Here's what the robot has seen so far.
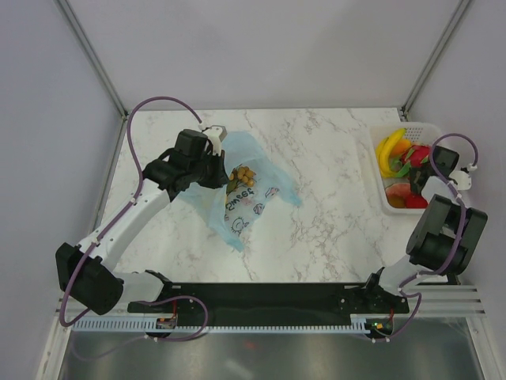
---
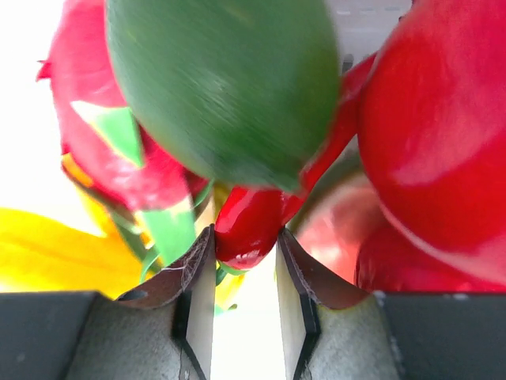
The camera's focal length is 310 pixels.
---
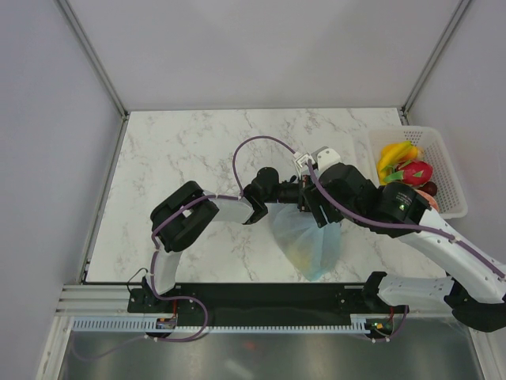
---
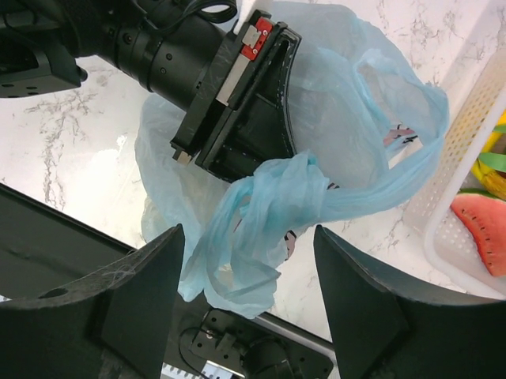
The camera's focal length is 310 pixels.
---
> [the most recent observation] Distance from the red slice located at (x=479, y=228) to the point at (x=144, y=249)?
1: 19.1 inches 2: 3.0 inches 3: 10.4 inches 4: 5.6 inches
1
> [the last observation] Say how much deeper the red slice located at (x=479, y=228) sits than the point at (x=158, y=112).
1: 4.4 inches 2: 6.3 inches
1
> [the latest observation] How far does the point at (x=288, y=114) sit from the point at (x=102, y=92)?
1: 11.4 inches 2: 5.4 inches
1
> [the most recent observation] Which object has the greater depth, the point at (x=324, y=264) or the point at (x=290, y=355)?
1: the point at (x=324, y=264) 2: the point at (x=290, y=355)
2
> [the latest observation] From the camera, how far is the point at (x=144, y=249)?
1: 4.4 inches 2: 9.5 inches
1
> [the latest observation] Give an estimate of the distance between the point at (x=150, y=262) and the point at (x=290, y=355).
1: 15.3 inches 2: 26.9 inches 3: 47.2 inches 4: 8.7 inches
1
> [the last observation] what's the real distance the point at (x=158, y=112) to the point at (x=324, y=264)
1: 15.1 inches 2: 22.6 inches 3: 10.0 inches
3
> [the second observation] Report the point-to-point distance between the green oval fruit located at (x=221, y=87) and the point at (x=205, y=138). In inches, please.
0.6 inches
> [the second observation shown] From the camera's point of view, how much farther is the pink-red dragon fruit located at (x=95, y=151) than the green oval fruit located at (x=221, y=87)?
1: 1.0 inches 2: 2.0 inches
2
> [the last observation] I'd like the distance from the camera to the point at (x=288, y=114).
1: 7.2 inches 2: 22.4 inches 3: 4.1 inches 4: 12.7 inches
1
